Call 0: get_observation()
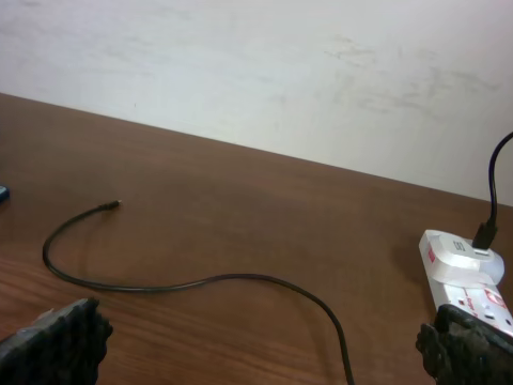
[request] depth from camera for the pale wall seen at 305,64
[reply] I'd say 55.5 cm.
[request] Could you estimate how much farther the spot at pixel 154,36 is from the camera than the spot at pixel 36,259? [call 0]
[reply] Around 25.4 cm, I think.
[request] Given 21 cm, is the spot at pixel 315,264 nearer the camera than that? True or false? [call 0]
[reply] false
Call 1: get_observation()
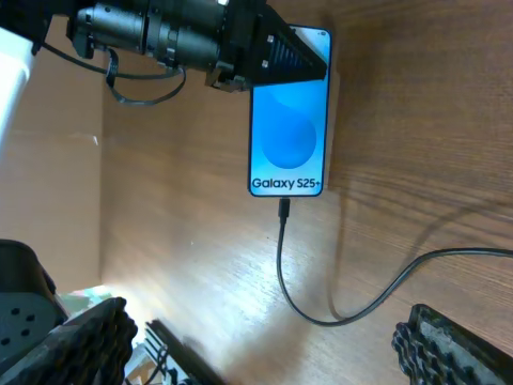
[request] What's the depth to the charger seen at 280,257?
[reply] 39.8 cm, roughly.
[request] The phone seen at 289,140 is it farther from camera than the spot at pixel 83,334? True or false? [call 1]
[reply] true
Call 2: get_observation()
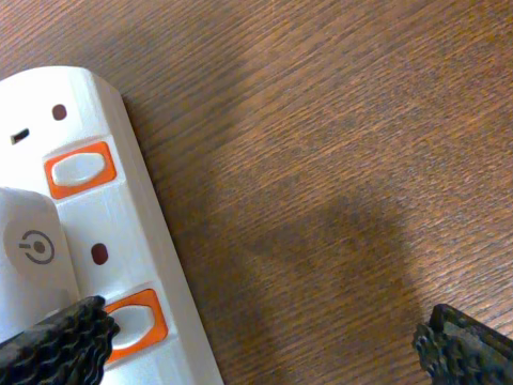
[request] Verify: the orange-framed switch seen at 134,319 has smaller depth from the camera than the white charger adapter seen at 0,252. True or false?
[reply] false
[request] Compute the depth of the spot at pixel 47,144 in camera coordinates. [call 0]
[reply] About 53.5 cm from the camera.
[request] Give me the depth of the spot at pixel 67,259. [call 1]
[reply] Its depth is about 88.9 cm.
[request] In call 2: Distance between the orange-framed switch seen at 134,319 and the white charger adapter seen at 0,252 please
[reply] About 4.0 cm apart.
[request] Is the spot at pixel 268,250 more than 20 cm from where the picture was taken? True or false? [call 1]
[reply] true
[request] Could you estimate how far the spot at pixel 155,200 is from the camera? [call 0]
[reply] The depth is 44.7 cm.
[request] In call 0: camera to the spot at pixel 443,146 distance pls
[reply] That's 56.7 cm.
